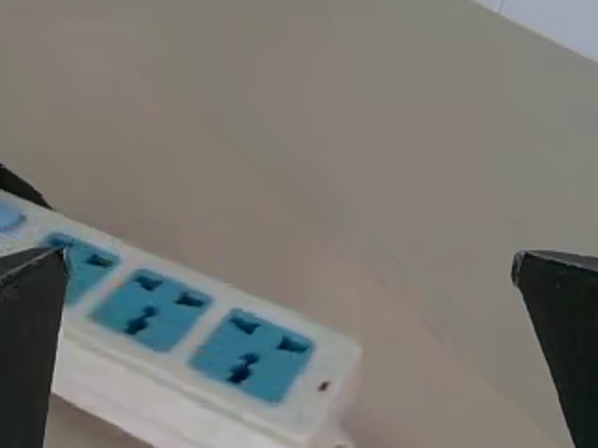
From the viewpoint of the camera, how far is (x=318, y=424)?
0.793ft

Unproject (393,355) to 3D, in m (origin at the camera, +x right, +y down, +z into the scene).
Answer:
(0.043, 0.061, 0.351)

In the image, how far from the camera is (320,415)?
0.24 metres

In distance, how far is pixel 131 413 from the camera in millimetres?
256

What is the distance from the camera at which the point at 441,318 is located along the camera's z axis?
378 millimetres

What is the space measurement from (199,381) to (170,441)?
1.05 inches

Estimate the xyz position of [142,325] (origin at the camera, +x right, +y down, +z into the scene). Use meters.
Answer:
(-0.056, 0.036, 0.262)

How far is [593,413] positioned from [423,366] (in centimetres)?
26.6

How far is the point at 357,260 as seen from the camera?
1.308ft

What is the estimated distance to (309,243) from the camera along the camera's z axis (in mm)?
401

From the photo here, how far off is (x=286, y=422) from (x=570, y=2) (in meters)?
0.58

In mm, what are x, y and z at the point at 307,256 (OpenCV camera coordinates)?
(4, 17, 393)

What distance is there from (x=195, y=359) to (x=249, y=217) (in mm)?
165

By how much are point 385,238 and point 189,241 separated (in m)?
0.11

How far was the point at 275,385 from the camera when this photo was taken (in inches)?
9.82

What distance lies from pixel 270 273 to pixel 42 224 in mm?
125

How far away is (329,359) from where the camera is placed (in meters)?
0.26

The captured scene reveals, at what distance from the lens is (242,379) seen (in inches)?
10.00
